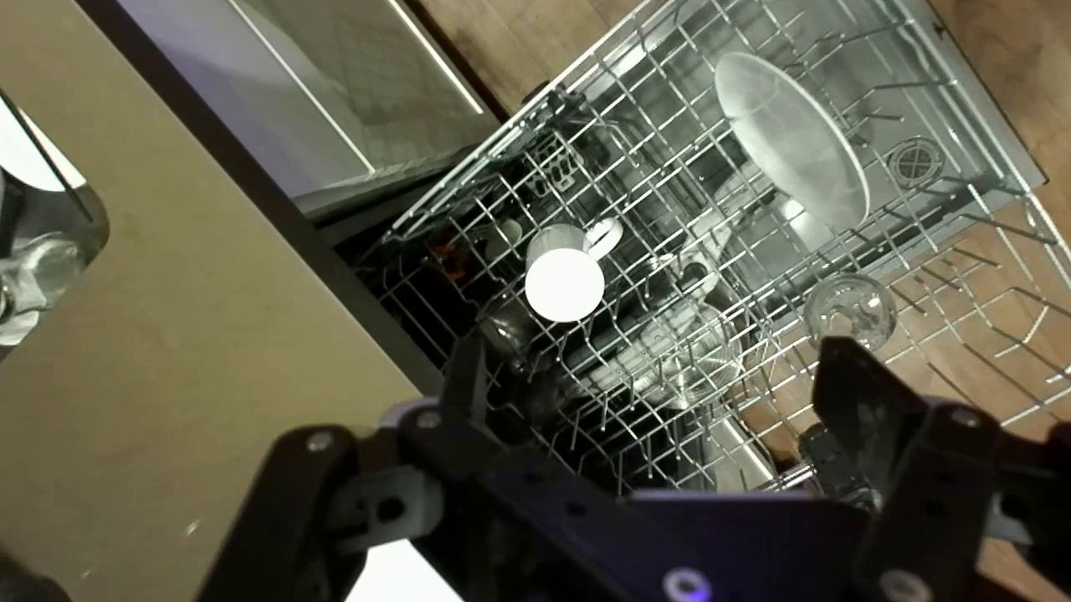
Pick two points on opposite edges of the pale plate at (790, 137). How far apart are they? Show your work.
Actual size ≈ 19.4 cm
Opposite edges: (719, 58), (863, 219)
Size in pixels = √((863 − 719)² + (219 − 58)²) = 216 px
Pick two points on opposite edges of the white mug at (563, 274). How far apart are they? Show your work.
Actual size ≈ 10.6 cm
Opposite edges: (549, 319), (579, 228)
Size in pixels = √((579 − 549)² + (319 − 228)²) = 96 px
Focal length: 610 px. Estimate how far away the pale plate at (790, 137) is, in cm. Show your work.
Distance from the camera = focal length × actual size ÷ size in pixels = 610 × 19.4 ÷ 216 = 54.8 cm
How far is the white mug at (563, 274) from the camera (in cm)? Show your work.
Distance from the camera = focal length × actual size ÷ size in pixels = 610 × 10.6 ÷ 96 = 67.4 cm
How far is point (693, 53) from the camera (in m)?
0.673
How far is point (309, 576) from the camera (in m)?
0.081
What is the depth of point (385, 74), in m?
0.836
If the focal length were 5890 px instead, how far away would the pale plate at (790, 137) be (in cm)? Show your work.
Distance from the camera = focal length × actual size ÷ size in pixels = 5890 × 19.4 ÷ 216 = 529.0 cm
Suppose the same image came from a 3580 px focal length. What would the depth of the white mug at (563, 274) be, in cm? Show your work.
Distance from the camera = focal length × actual size ÷ size in pixels = 3580 × 10.6 ÷ 96 = 395.3 cm
